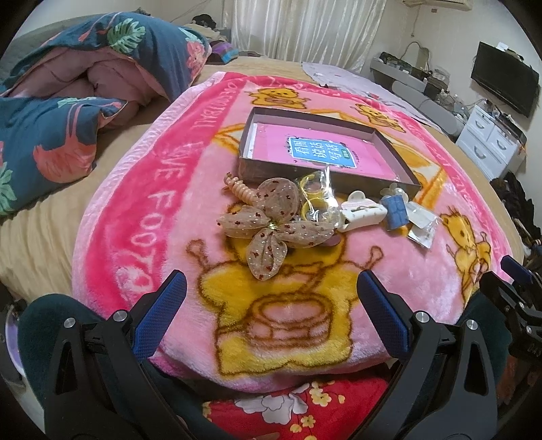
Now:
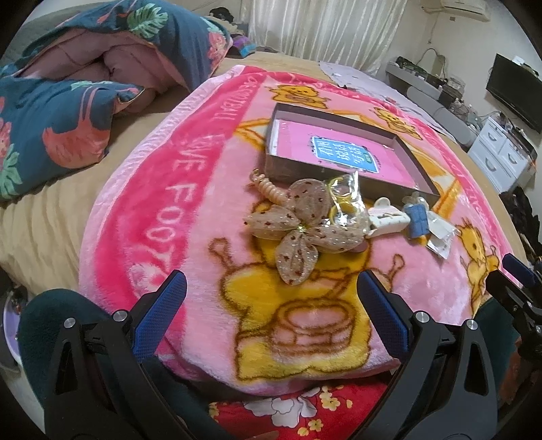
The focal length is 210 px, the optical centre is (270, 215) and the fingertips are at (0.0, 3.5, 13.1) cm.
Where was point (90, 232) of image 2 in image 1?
[81, 242]
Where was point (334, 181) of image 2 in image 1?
[305, 178]
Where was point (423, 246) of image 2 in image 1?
[404, 236]
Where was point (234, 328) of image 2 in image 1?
[213, 324]
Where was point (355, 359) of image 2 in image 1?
[337, 353]
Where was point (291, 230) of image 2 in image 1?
[262, 228]
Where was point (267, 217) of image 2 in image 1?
[237, 217]
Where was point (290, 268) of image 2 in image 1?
[260, 264]
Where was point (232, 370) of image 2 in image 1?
[214, 365]
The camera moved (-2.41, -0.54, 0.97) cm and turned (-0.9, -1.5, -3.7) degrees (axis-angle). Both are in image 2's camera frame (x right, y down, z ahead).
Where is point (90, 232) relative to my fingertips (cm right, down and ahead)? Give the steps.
In image 1: (81, 242)
Lens distortion: too large to triangulate
Depth by eye ~ 17.3 cm
Right of the camera ~ -20.5 cm
Down from the camera ~ 1.9 cm
Offset = (right, down, depth) - fingertips = (-20.5, 1.9, 17.3) - (0.0, 3.5, 13.1) = (-20.5, -1.6, 4.2) cm
Between the fingers? no
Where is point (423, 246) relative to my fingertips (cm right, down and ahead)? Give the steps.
In image 1: (404, 236)
Lens distortion: too large to triangulate
Depth by eye ~ 23.6 cm
Right of the camera ~ 21.7 cm
Down from the camera ~ 4.3 cm
Offset = (right, down, depth) - fingertips = (21.7, 4.3, 23.6) - (0.0, 3.5, 13.1) = (21.7, 0.8, 10.5) cm
Between the fingers? no
